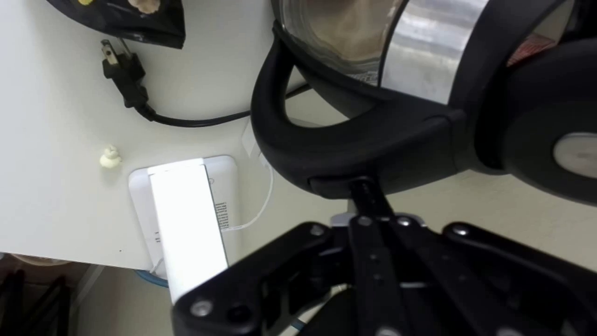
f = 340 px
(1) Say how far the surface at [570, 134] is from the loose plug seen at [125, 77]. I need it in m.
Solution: Going straight from the surface at [570, 134] to the loose plug seen at [125, 77] covers 0.282 meters.
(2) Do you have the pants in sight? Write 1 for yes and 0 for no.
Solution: 0
